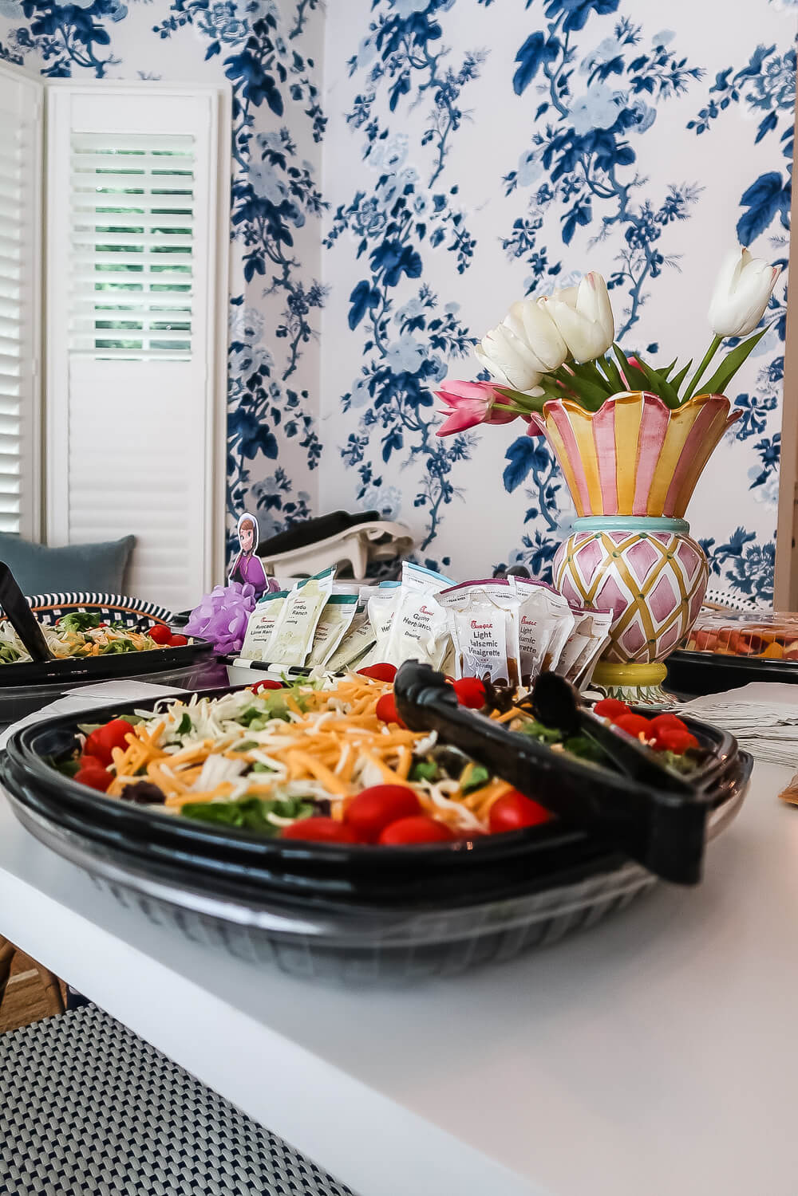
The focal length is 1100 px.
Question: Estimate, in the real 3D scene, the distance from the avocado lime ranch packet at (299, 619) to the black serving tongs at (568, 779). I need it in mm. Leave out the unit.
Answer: 720

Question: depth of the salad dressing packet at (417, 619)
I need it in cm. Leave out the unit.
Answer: 111.7

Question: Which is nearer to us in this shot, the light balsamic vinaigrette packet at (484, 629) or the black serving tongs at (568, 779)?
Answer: black serving tongs

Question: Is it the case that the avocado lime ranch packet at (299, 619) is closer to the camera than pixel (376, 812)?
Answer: no

